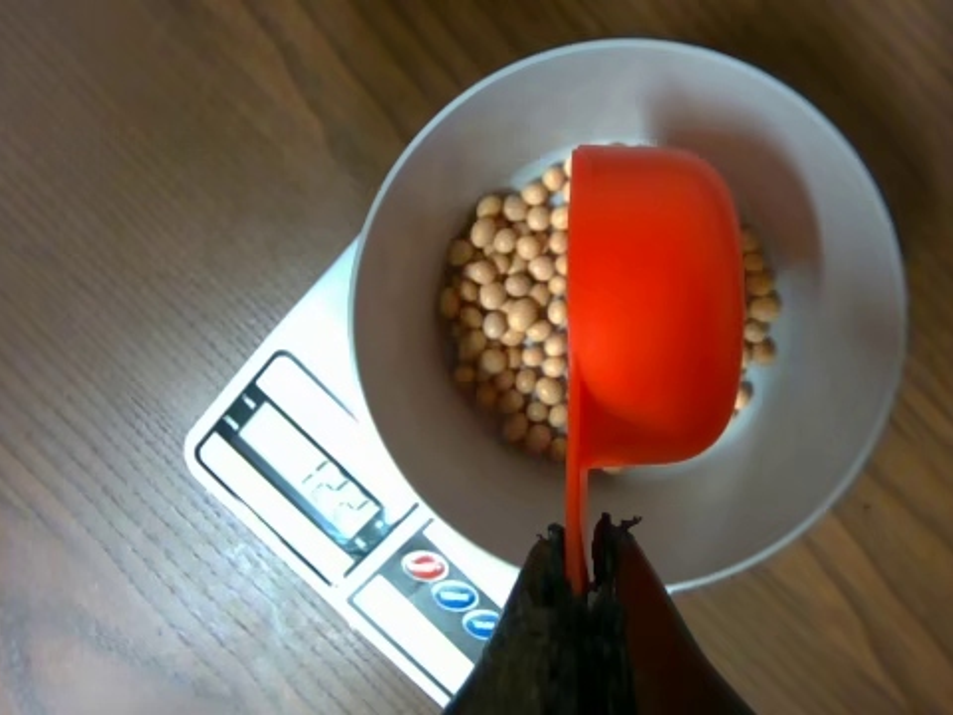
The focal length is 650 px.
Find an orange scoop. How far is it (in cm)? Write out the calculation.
Location: (654, 225)
Endpoints: (570, 369), (739, 369)
Apparent size = 739 − 570 = 169 px
True size ≈ 2.9 cm
Depth = focal length × true size ÷ apparent size = 650 × 2.9 ÷ 169 = 11.2 cm
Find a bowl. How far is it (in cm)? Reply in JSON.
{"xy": [723, 505], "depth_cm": 16.2}
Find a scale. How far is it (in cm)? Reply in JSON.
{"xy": [286, 457], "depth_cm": 21.4}
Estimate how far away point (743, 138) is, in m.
0.149
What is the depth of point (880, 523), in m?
0.227
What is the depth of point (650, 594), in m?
0.072
